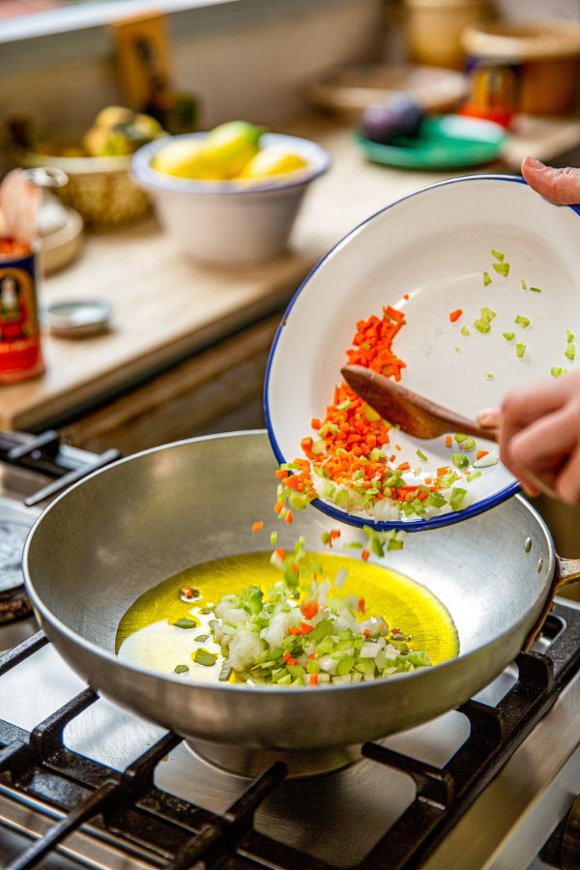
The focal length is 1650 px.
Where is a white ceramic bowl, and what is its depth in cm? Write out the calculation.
Pixel: (230, 204)
Edges: (157, 210), (302, 198)
Span in pixels = sqrt((302 - 157)^2 + (210 - 198)^2) = 145 px
Physical span ≈ 15.9 cm
Depth = focal length * physical span / span in pixels = 1650 * 15.9 / 145 = 180.9 cm
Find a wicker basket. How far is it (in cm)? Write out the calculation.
Pixel: (97, 188)
Edges: (27, 153), (145, 213)
Span in pixels = sqrt((145 - 27)^2 + (213 - 153)^2) = 132 px
Physical span ≈ 15.3 cm
Depth = focal length * physical span / span in pixels = 1650 * 15.3 / 132 = 191.2 cm
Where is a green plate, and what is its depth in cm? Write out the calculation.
Pixel: (440, 144)
Edges: (364, 152), (506, 136)
Span in pixels = sqrt((506 - 364)^2 + (152 - 136)^2) = 143 px
Physical span ≈ 18.7 cm
Depth = focal length * physical span / span in pixels = 1650 * 18.7 / 143 = 215.8 cm
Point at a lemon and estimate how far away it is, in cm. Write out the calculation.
Pixel: (187, 160)
Edges: (157, 155), (222, 173)
Span in pixels = sqrt((222 - 157)^2 + (173 - 155)^2) = 67 px
Physical span ≈ 7.5 cm
Depth = focal length * physical span / span in pixels = 1650 * 7.5 / 67 = 184.7 cm
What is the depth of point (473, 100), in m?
2.303
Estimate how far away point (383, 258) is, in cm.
129.5
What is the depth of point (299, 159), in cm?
183.5
